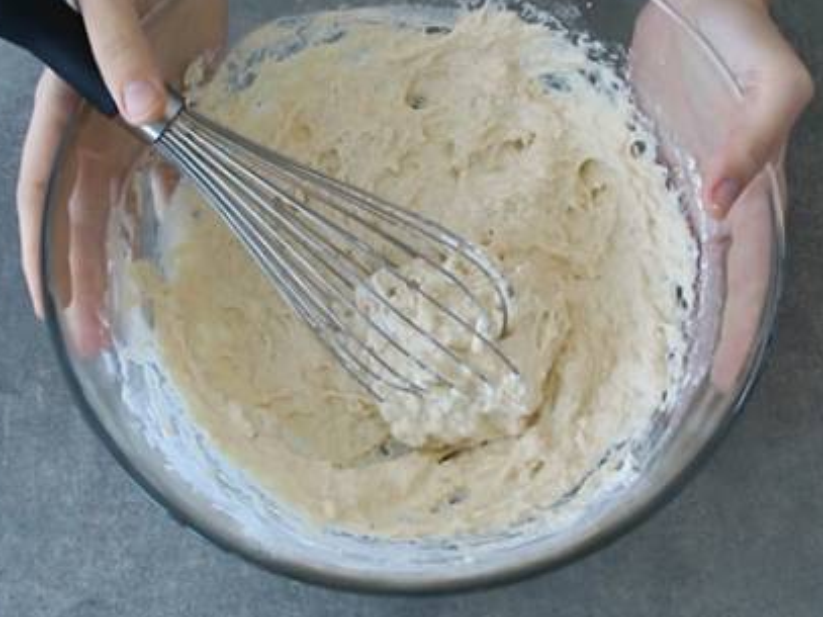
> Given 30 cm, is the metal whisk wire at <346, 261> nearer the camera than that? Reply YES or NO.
NO.
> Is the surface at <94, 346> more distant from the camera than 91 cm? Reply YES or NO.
NO.
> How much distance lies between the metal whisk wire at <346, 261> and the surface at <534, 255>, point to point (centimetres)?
6.8 cm.
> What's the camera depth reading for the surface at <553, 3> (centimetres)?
62.2 cm.
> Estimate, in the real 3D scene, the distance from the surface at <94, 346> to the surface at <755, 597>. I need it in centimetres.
25.1 cm.
